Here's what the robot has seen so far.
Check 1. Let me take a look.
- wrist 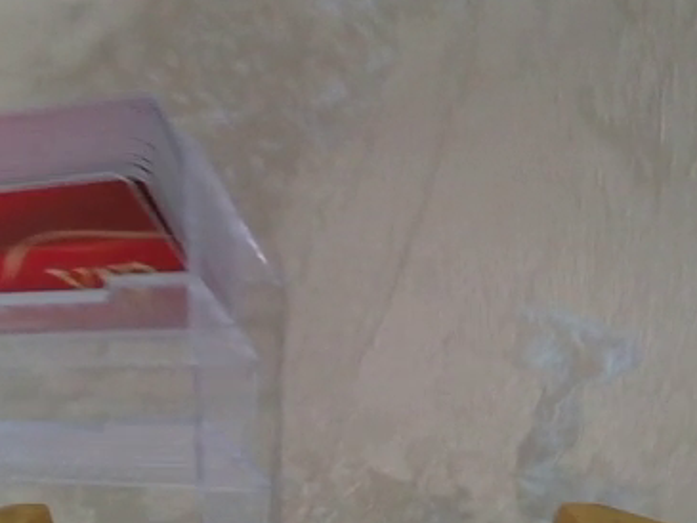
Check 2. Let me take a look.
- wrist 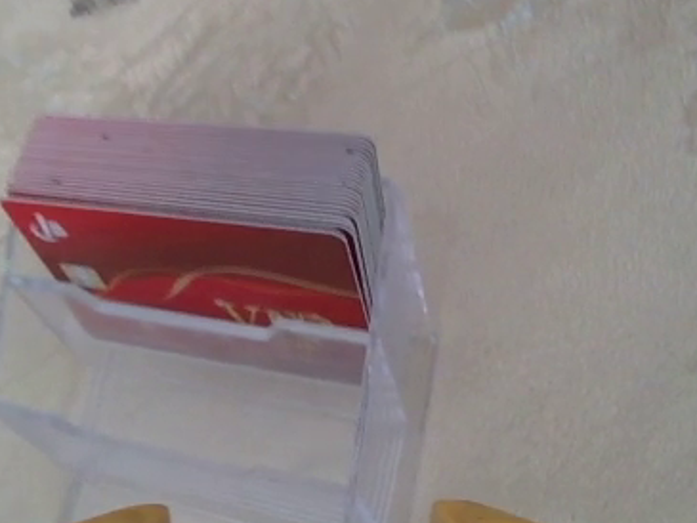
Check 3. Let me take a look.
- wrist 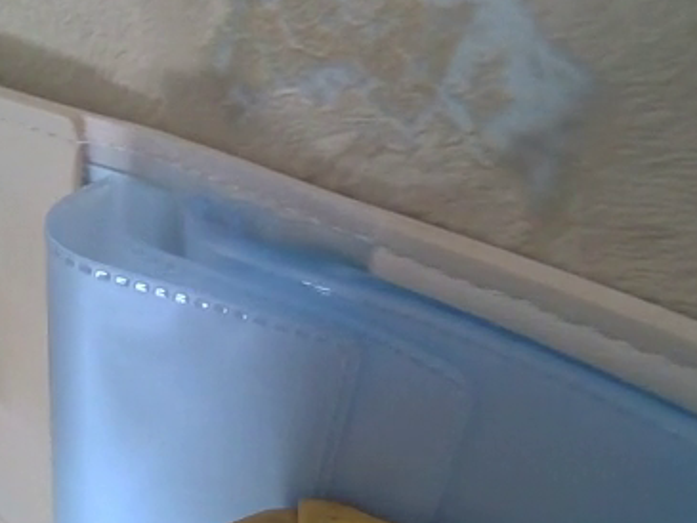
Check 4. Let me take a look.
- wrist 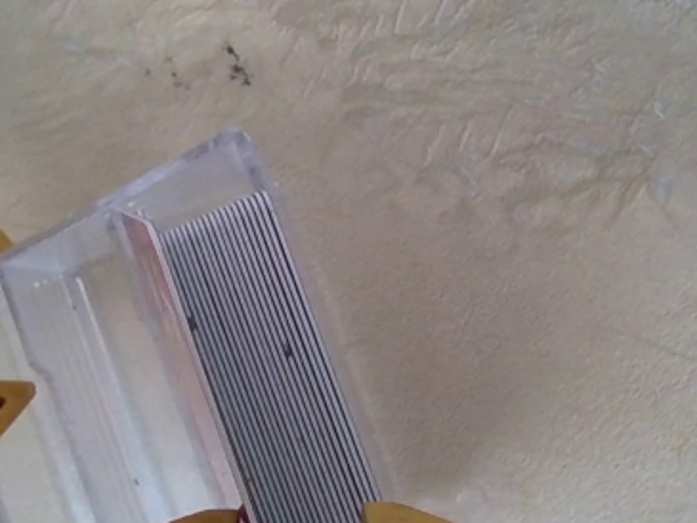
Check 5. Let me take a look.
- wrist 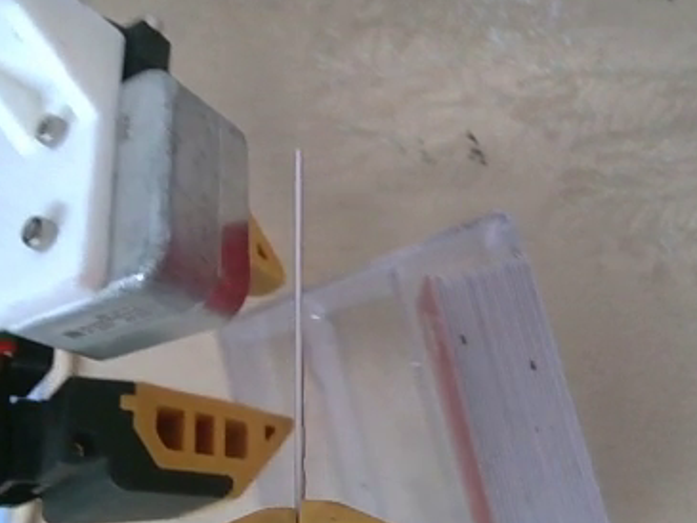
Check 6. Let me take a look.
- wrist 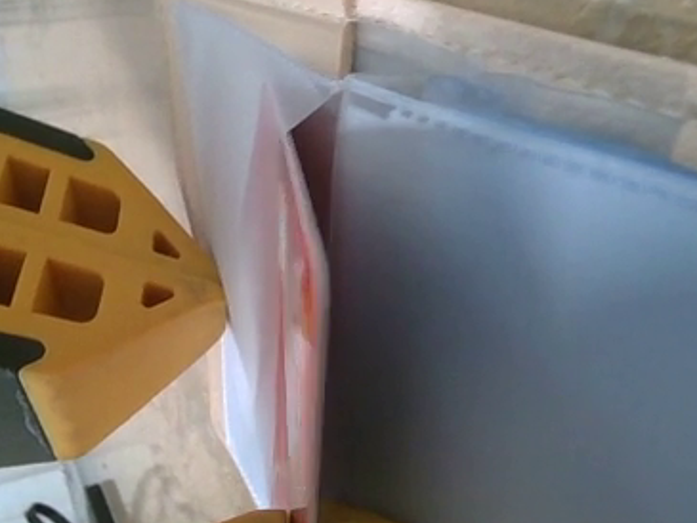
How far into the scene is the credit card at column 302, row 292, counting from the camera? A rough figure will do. 88 mm
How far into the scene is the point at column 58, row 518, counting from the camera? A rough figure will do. 465 mm
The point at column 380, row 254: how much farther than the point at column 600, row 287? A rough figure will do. 24 mm
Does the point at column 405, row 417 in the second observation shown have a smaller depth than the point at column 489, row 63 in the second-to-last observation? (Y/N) Y
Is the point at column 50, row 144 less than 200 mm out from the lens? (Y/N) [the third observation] Y
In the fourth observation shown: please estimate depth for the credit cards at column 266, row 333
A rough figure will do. 106 mm
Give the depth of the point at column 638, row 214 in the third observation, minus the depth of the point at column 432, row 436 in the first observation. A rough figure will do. -145 mm
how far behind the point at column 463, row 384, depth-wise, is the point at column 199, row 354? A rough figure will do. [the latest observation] 57 mm
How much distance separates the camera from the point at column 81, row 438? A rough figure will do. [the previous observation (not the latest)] 163 mm
